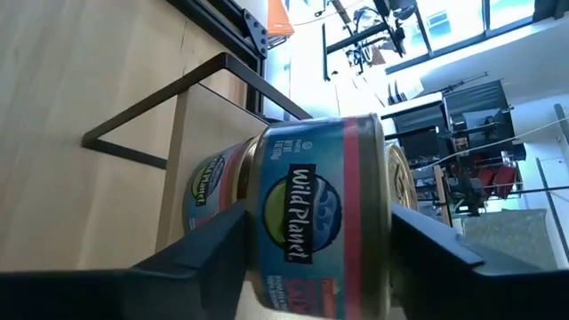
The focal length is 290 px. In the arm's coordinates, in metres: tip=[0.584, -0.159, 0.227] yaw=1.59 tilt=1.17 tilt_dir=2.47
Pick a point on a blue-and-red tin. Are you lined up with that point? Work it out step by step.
Blue-and-red tin: at (324, 213)
Spot straight below the gripper: (63, 249)
Error right in the picture ≈ -0.020 m (measured in the arm's xy plane; from this camera angle, the point appears right of the landing spot)
Error up in the picture ≈ -0.008 m (measured in the arm's xy plane; from this camera angle, the point appears above the landing spot)
Picture right, in the arm's axes = (cos(yaw), sin(yaw)) = (cos(1.59), sin(1.59)) = (-0.019, 1.000)
Picture up, in the arm's axes = (-sin(yaw), cos(yaw)) = (-1.000, -0.019)
Move = error right · picture right + error up · picture up = -0.020 · (-0.019, 1.000) + (-0.008) · (-1.000, -0.019) = (0.008, -0.020) m
Target = tip + move = (0.584, -0.159) + (0.008, -0.020) = (0.592, -0.179) m
Distance to move = √(0.008² + (-0.020)²) = 0.022 m
Lined up (within 0.02 m)? 0.022 ≥ 0.02, so no
